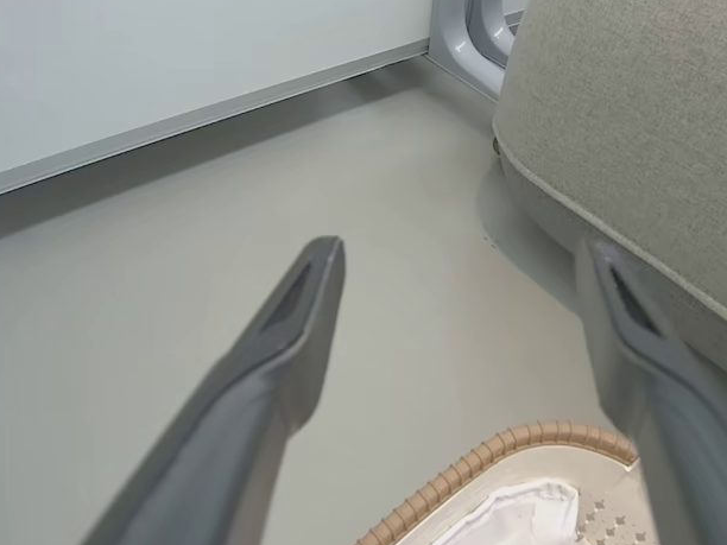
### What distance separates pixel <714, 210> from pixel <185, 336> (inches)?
Close to 14.9 in.

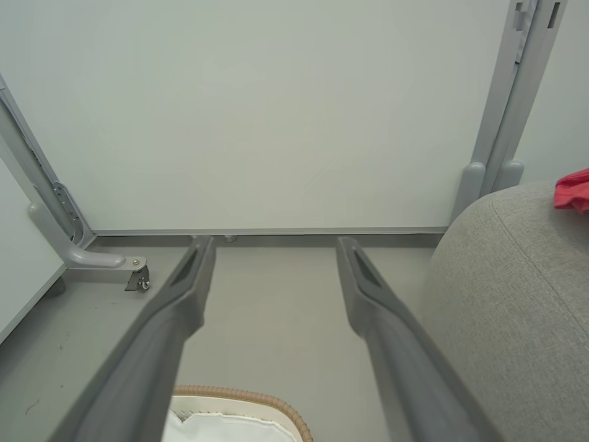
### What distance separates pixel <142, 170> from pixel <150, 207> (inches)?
Close to 3.9 in.

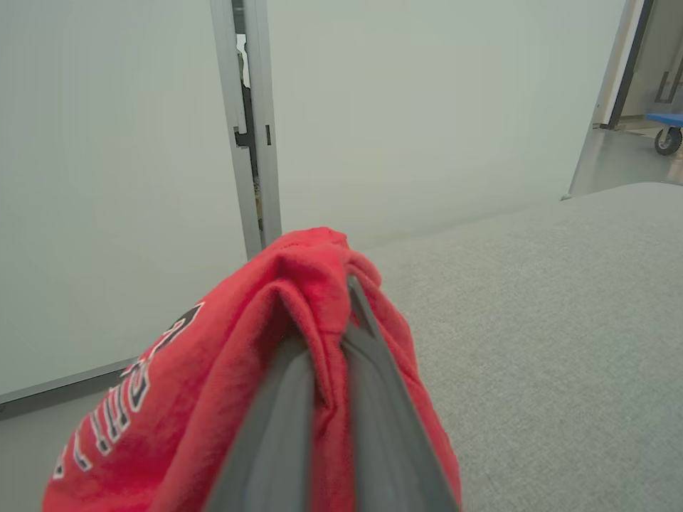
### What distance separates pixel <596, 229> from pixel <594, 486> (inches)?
Close to 16.1 in.

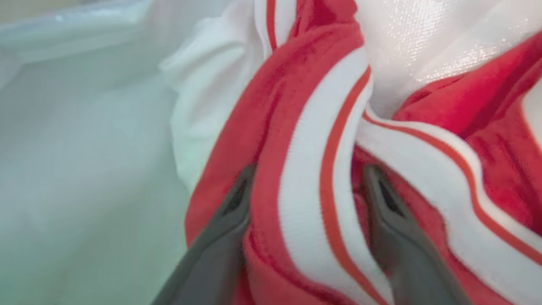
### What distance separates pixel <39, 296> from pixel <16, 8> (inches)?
Close to 6.1 in.

